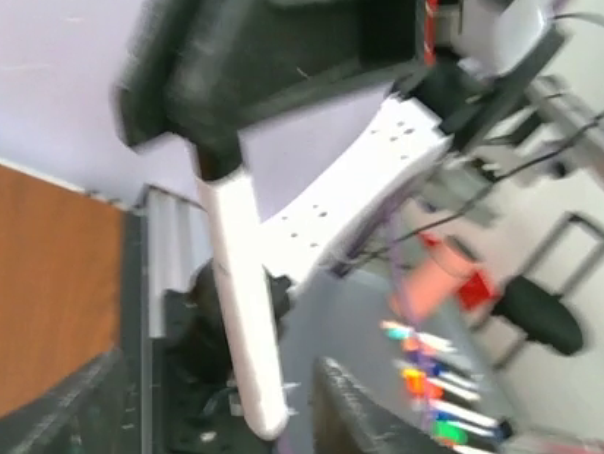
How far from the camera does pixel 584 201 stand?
2527 millimetres

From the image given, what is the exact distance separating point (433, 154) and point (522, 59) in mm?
99

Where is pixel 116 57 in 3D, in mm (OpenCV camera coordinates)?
(-213, -193, 649)

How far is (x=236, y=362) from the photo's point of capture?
0.167 m

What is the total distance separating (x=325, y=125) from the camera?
0.761m

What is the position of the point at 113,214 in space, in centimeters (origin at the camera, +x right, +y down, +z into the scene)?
(-23.0, -1.5, 68.0)

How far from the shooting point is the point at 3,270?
1.688 ft

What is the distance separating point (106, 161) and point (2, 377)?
357 millimetres

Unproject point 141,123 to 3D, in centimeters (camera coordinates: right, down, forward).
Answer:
(-3.5, -2.2, 12.3)

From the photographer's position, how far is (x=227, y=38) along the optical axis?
0.380 ft

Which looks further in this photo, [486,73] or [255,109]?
[486,73]

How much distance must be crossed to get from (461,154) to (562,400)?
2.081 metres

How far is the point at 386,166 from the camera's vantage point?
19.55 inches

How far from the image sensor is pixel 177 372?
20.83 inches

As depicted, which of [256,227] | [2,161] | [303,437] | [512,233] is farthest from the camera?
[512,233]

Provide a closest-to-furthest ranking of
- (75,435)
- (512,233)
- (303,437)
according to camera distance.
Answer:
(75,435)
(303,437)
(512,233)

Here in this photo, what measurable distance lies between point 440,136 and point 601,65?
7.760 feet

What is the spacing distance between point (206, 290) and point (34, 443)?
386mm

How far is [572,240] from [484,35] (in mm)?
1962

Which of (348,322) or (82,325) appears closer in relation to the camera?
(82,325)

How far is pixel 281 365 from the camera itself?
635mm

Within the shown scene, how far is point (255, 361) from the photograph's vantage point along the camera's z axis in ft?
0.539

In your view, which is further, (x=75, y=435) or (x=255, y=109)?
(x=255, y=109)
